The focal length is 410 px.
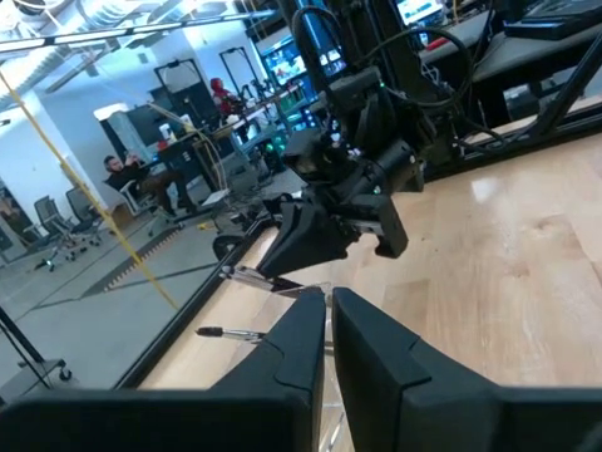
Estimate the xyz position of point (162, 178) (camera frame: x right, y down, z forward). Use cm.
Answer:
(-170.4, -57.6, 493.0)

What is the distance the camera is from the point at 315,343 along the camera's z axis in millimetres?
73

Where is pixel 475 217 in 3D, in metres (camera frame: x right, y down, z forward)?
(0.221, -0.010, 0.524)

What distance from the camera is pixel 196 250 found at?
3905 mm

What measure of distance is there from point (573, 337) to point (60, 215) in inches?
231.42

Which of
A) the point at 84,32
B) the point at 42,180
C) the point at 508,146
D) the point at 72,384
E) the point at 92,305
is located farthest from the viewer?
the point at 42,180

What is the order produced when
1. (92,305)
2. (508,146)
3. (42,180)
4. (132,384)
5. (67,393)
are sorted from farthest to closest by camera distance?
(42,180), (92,305), (508,146), (132,384), (67,393)

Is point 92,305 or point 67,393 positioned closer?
point 67,393

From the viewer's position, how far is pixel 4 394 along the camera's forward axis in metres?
2.484

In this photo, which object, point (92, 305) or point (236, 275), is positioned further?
point (92, 305)

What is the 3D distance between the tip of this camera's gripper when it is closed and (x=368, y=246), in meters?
0.480

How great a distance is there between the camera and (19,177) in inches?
194.91

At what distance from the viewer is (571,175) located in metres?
0.516

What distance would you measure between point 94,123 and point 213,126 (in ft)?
4.891

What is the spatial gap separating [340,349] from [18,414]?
7.0cm

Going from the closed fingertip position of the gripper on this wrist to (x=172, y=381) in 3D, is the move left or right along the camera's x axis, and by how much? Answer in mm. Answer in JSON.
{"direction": "left", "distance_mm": 162}

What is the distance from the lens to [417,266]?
47.9 centimetres

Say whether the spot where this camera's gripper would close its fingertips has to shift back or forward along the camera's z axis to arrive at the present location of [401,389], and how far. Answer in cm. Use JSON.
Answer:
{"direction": "back", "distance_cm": 5.0}

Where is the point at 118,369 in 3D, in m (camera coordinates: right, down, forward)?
(-1.108, 0.872, 2.400)

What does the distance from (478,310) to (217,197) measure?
4.540 meters

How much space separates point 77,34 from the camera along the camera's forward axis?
4.558 metres

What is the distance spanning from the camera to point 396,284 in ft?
1.524

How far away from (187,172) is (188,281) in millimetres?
2152

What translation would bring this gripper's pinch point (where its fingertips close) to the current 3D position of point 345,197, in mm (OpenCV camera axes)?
(34, -46, 260)

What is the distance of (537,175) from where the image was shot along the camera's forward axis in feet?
1.817

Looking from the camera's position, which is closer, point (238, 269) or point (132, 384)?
point (238, 269)

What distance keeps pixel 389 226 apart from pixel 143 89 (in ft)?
18.071
